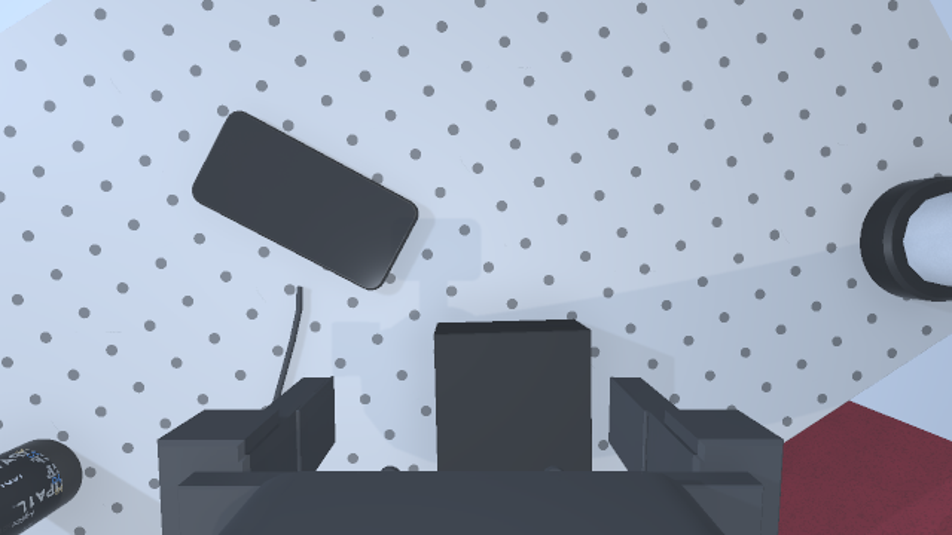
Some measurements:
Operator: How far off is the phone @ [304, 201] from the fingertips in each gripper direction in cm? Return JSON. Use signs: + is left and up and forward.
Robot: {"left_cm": 11.6, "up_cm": 8.5, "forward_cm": 14.5}
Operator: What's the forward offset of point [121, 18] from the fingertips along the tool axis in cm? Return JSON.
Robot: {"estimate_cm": 15.2}
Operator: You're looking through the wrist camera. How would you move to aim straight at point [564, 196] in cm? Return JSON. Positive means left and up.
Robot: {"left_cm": -6.7, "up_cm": 9.0}
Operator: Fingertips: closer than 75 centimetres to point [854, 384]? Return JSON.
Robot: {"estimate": true}
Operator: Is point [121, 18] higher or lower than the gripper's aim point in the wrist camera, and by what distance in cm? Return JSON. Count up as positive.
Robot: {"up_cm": 20.9}
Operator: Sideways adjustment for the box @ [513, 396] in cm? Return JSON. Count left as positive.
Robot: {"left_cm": -2.6}
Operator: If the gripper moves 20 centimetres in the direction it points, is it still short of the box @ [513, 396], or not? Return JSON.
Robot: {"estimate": false}
